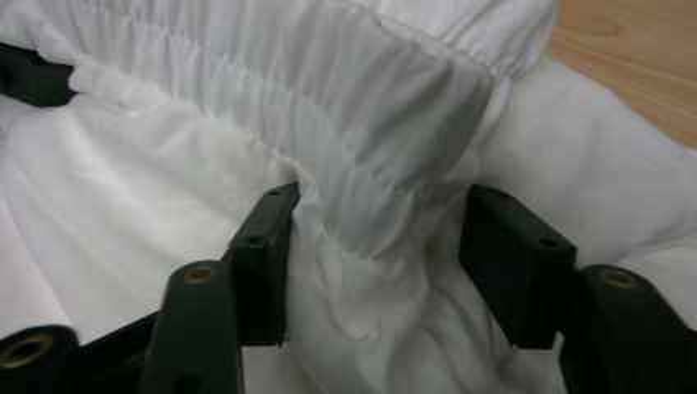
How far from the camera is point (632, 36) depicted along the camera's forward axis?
0.491 ft

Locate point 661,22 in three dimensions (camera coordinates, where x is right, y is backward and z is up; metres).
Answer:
(0.134, -0.152, 0.074)

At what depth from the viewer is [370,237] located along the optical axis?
0.090 meters

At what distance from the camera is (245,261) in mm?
71

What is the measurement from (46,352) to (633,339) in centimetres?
8.6

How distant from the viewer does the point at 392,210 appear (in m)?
0.089

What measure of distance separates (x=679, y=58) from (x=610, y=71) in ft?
0.088

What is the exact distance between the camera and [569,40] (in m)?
0.153

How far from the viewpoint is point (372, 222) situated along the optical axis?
9.0 cm

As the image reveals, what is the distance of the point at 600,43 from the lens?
150 mm

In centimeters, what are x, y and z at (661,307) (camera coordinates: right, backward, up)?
(5.1, -5.7, -1.8)

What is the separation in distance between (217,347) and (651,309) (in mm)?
68

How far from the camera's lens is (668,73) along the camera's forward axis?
140 millimetres

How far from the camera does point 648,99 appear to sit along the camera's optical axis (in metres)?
0.132

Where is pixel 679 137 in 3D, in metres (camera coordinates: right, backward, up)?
(0.108, -0.115, 0.019)
